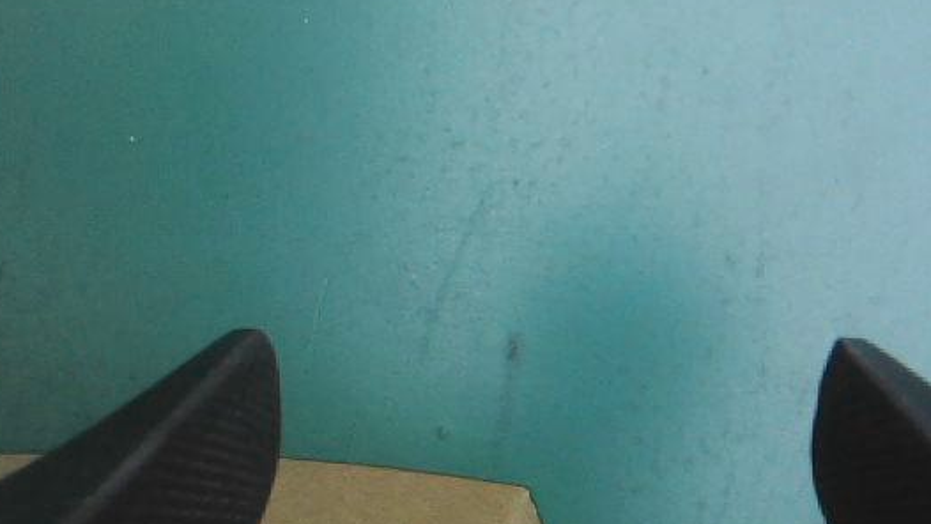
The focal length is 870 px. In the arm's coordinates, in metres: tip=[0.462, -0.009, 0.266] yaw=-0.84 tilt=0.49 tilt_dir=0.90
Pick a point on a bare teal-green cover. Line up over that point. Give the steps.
Bare teal-green cover: pixel (593, 48)
Going straight down, the gripper lands at: (587, 322)
Gap right in the picture ≈ 0.002 m
Gap up in the picture ≈ 0.098 m
Picture right, in the arm's axes = (cos(yaw), sin(yaw)) = (cos(-0.84), sin(-0.84)) = (0.667, -0.745)
Picture up, in the arm's axes = (-sin(yaw), cos(yaw)) = (0.745, 0.667)
Move = gap right × picture right + gap up × picture up = 0.002 × (0.667, -0.745) + 0.098 × (0.745, 0.667) = (0.074, 0.064) m
Target = tip + move = (0.462, -0.009) + (0.074, 0.064) = (0.536, 0.055) m
Length of the move = √(0.074² + 0.064²) = 0.098 m
Lined up before moving (within 0.02 m)? 0.098 ≥ 0.02, so no
